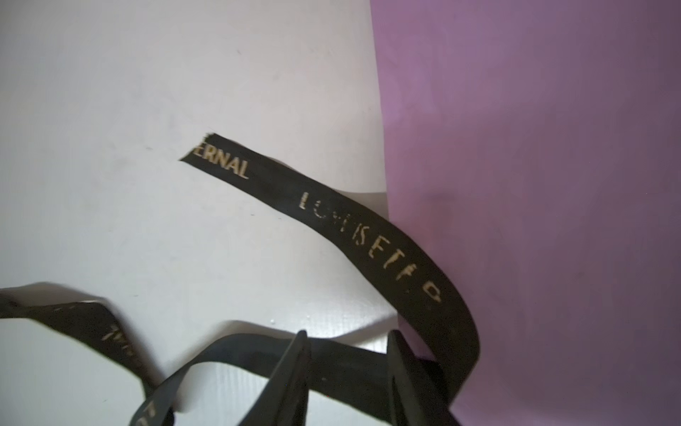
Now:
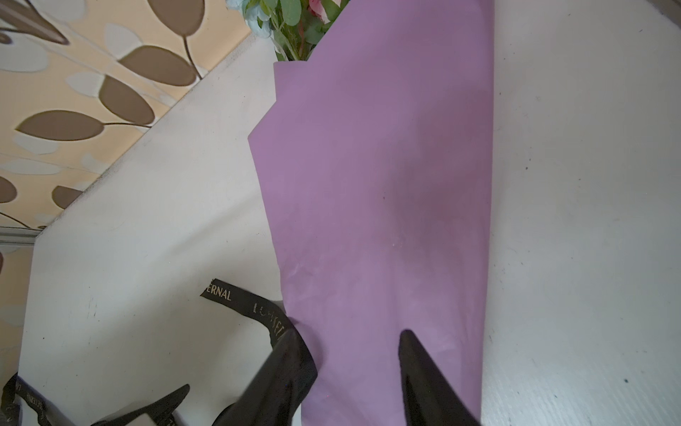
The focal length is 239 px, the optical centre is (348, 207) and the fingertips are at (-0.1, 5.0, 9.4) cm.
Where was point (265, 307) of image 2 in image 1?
[328, 203]
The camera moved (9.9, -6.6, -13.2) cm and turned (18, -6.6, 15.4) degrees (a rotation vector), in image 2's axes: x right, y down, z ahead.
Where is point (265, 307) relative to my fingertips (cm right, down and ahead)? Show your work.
In image 1: (328, 203)
Lens distortion: small
With the camera's turn undone = (328, 203) rotated by (-18, 6.6, -15.4) degrees = (365, 281)
Parallax in x = 365 − 265 = 100 px
Pixels from centre = 365 − 348 = 17 px
Depth = (focal length × move right − pixels from centre × move ahead) ÷ parallax = (239 × 9.9 − 17 × (-13.2)) ÷ 100 = (2366.1 − (-224.4)) ÷ 100 = 2590.5 ÷ 100 = 25.9 cm
Right of the camera ≈ -9.0 cm
Down from the camera ≈ 10.2 cm
From the fingertips = (right, down, depth) − fingertips = (-9.0, 10.2, 25.9) − (-0.1, 5.0, 9.4) = (-8.9, 5.2, 16.5) cm
Between the fingers? no
